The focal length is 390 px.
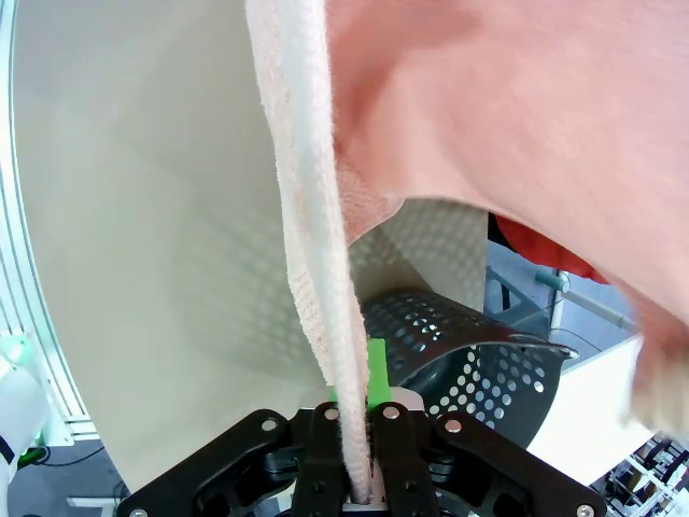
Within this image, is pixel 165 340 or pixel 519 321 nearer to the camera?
pixel 165 340

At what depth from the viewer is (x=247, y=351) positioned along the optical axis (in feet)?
1.555

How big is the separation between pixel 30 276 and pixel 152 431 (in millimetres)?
317

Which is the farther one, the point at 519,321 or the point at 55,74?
the point at 519,321

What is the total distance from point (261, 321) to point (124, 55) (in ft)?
1.161

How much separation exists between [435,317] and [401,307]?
0.200 feet

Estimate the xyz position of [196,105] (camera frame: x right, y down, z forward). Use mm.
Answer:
(-161, -173, 373)

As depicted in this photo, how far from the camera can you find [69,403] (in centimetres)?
54.9

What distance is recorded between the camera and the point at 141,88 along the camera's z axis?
0.349 m

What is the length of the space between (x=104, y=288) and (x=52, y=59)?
279 mm

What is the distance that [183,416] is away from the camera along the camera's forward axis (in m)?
0.474

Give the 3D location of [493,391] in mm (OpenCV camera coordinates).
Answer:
(198, 168, 478)

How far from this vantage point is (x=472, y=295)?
550 mm

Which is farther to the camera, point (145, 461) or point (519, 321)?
point (519, 321)

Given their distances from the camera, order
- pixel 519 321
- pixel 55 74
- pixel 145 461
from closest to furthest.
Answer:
pixel 55 74, pixel 145 461, pixel 519 321

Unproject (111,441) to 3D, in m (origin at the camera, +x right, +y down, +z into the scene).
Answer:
(-0.339, 0.254, 0.451)

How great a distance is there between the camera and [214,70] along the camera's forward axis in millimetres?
367

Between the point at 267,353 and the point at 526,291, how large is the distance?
65.09 inches

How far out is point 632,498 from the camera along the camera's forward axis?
2.195 m

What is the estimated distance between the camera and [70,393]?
1.791 ft

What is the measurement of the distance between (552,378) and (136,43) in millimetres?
595

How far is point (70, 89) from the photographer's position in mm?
321

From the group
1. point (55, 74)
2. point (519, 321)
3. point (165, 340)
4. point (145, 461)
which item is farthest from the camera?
point (519, 321)
